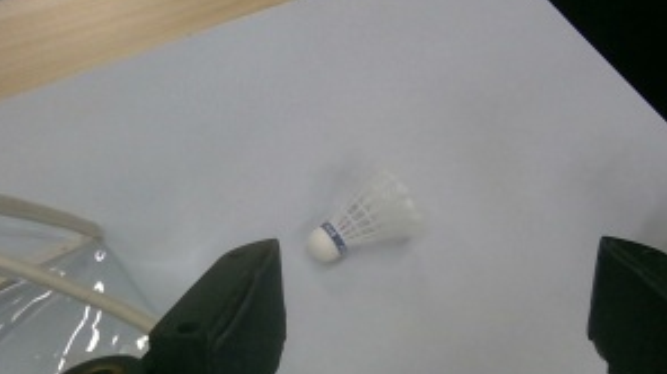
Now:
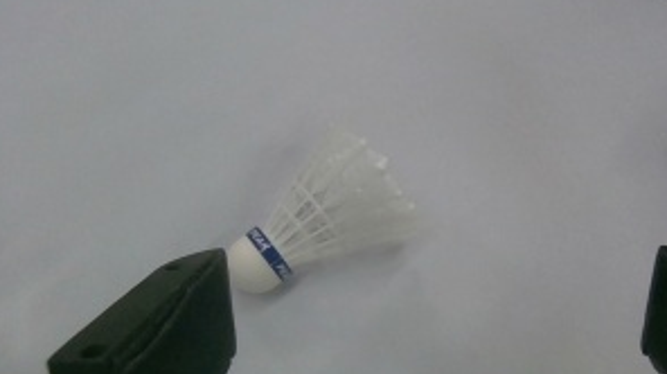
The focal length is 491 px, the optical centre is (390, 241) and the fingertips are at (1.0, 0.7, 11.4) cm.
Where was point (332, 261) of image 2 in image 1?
[367, 245]
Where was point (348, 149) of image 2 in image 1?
[385, 181]
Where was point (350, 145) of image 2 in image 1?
[386, 178]
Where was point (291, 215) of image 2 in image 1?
[349, 216]
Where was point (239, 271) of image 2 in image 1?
[317, 247]
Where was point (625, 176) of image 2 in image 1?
[561, 200]
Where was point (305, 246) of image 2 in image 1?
[356, 236]
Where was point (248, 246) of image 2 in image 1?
[323, 233]
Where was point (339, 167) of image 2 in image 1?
[380, 191]
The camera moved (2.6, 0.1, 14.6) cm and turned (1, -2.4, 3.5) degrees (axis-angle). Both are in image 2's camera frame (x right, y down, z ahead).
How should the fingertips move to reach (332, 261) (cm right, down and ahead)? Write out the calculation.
Match in image 1: (367, 245)
Lens distortion: small
With the camera's turn undone = (367, 245) rotated by (-1, 2.4, -3.5) degrees = (388, 254)
Parallax in x = 388 - 332 = 56 px
Pixels from centre = 388 - 390 = -2 px
Depth = (focal length * move right - pixels from centre * move ahead) / parallax = (491 * 2.6 - (-2) * 14.6) / 56 = (1276.6 - (-29.2)) / 56 = 1305.8 / 56 = 23.3 cm
Right of the camera = (x - centre x) * depth / focal length = (332 - 390) * 23.3 / 491 = -2.8 cm
Down from the camera = (y - centre y) * depth / focal length = (261 - 241) * 23.3 / 491 = 0.9 cm
From the fingertips = (right, down, depth) - fingertips = (-2.8, 0.9, 23.3) - (1.0, 0.7, 11.4) = (-3.8, 0.2, 11.9) cm
If I closed now, would that point be between the fingertips? no
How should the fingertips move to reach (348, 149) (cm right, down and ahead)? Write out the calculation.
Match in image 1: (385, 181)
Lens distortion: small
With the camera's turn undone = (385, 181) rotated by (-1, 2.4, -3.5) degrees = (402, 189)
Parallax in x = 402 - 348 = 54 px
Pixels from centre = 402 - 390 = 12 px
Depth = (focal length * move right - pixels from centre * move ahead) / parallax = (491 * 2.6 - 12 * 14.6) / 54 = (1276.6 - 175.2) / 54 = 1101.4 / 54 = 20.4 cm
Right of the camera = (x - centre x) * depth / focal length = (348 - 390) * 20.4 / 491 = -1.7 cm
Down from the camera = (y - centre y) * depth / focal length = (149 - 241) * 20.4 / 491 = -3.8 cm
From the fingertips = (right, down, depth) - fingertips = (-1.7, -3.8, 20.4) - (1.0, 0.7, 11.4) = (-2.7, -4.5, 9.0) cm
If I closed now, would that point be between the fingertips? no
